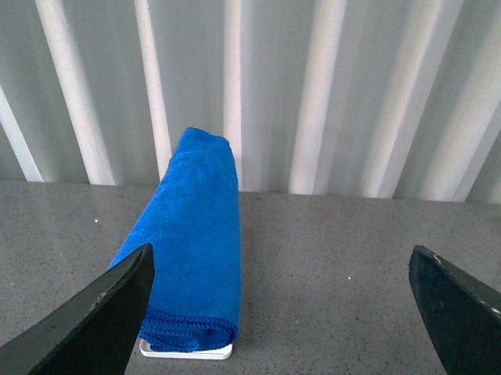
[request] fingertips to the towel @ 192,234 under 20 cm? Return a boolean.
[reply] False
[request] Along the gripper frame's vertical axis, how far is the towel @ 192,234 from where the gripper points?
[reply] 13.6 cm down
